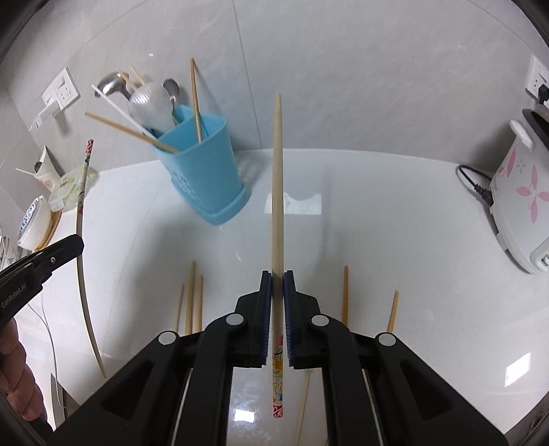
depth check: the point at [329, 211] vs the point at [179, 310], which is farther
the point at [329, 211]
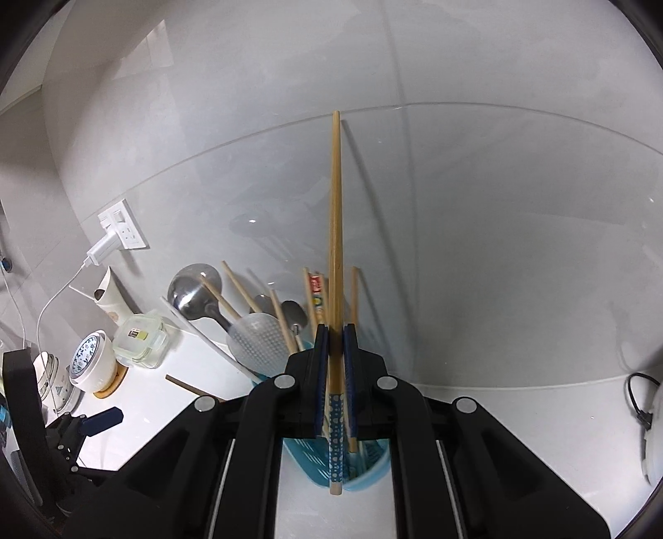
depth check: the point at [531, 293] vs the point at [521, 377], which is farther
the point at [521, 377]
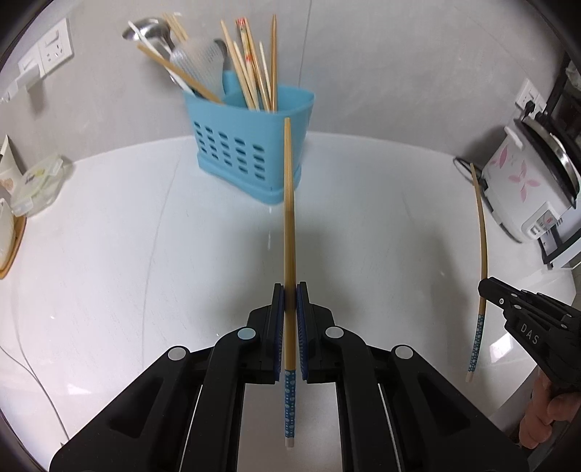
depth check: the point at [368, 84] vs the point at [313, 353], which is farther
the point at [368, 84]
